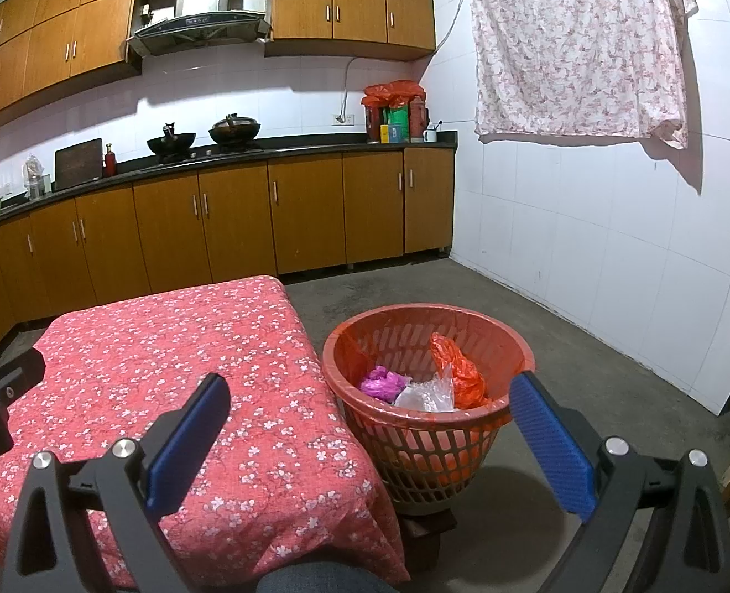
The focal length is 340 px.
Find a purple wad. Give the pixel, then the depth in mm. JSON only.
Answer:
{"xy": [384, 381], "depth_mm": 509}

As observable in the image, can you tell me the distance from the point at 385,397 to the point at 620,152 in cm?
127.4

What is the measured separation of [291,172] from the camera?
1.711m

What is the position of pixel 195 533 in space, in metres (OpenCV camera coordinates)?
(-0.138, 0.195, 0.202)

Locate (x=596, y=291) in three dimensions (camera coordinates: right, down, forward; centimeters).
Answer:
(100.2, -1.3, 123.1)

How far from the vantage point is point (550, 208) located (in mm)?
1386

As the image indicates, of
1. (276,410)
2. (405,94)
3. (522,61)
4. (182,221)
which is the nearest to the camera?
(276,410)

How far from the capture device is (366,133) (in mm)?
2251

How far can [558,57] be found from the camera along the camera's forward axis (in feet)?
3.365

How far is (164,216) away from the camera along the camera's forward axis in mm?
1541

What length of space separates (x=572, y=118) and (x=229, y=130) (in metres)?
1.740

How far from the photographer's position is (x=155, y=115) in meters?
1.709

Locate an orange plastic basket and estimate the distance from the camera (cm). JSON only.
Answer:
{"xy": [506, 353], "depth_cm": 47.0}

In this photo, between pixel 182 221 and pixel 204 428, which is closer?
pixel 204 428

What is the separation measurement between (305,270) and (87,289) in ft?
4.426

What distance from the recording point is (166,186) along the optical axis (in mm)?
1488

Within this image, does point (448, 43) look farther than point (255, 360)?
Yes

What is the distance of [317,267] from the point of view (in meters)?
1.985

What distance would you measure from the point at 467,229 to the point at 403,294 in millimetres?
653

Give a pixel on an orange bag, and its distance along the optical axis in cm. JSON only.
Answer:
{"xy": [462, 370], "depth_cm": 49.0}
